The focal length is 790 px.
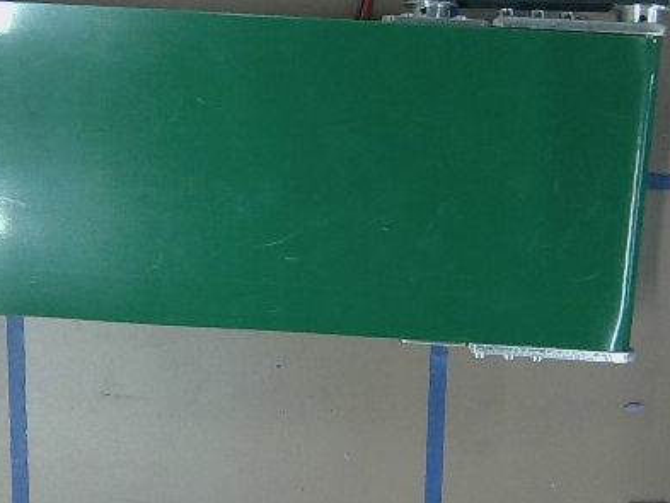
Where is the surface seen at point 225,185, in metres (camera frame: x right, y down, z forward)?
(-0.053, -0.032, 0.380)

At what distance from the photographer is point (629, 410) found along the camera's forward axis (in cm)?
46.4

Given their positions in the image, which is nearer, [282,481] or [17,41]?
[17,41]

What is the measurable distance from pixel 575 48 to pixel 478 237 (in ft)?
0.325

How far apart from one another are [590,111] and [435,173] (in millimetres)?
78

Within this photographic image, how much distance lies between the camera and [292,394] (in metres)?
0.462

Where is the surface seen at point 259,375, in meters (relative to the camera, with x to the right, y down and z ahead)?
(-0.044, 0.072, 0.460)

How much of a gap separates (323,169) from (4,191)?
6.13 inches

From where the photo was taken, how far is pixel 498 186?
0.378 meters

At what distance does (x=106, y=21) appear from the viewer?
1.199ft

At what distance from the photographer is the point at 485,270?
0.385 meters

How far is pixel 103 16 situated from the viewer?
1.197 ft

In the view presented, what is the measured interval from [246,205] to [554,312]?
0.159 meters

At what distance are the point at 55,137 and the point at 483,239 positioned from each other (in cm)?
21.2

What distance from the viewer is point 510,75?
1.208 feet

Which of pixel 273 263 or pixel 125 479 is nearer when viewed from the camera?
pixel 273 263

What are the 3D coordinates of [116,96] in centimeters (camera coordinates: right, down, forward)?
(-10.4, -7.4, 37.2)

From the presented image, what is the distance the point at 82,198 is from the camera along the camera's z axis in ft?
1.252

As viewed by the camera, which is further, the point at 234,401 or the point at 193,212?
the point at 234,401

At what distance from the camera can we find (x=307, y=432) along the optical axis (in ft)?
1.527

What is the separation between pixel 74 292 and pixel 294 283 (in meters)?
0.109
